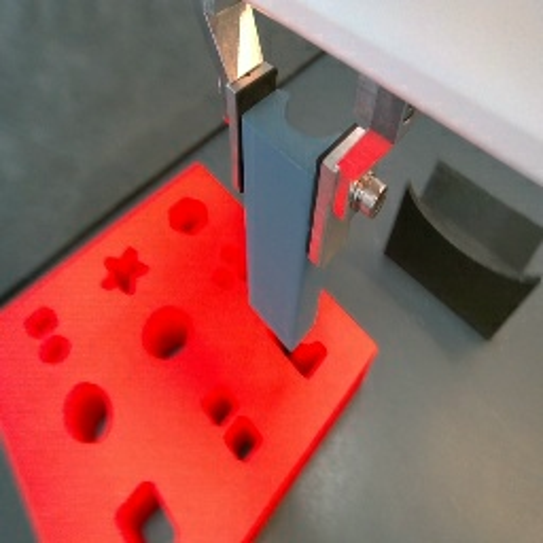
What's the z-distance of the surface at <300, 289> from the camera? Answer: 6.0 in
Is the surface at <75, 194> more than 10 in from where the picture was taken? (Y/N) Answer: Y
What depth would a depth sensor at the camera report for the surface at <281, 136>? Answer: 4.8 in
Give the depth of the surface at <338, 126> relative to the camera. Answer: 18.2 in
depth from camera for the surface at <257, 410> Answer: 9.2 in
How far are the surface at <312, 448> and the surface at <281, 136> from each other? Answer: 7.2 in
From this vantage point, how far off is the surface at <244, 435>? Answer: 9.6 in
